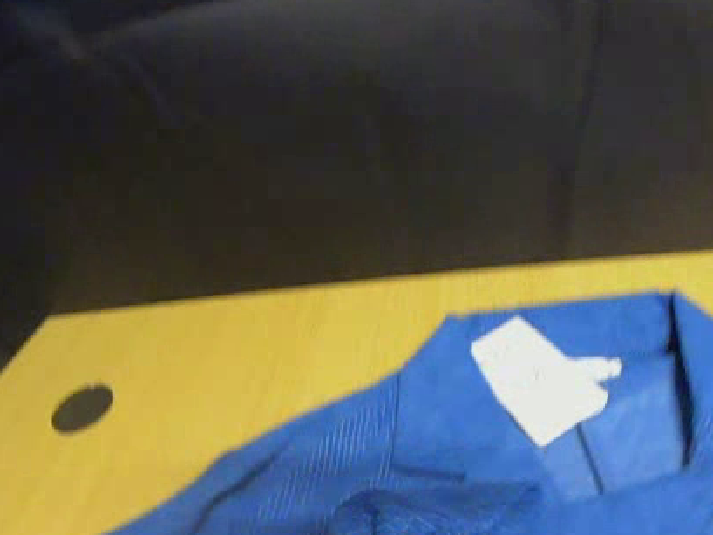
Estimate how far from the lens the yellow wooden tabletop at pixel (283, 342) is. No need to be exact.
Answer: ~41 cm.
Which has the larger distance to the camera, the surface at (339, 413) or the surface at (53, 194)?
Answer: The surface at (53, 194).
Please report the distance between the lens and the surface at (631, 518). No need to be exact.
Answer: ~20 cm.
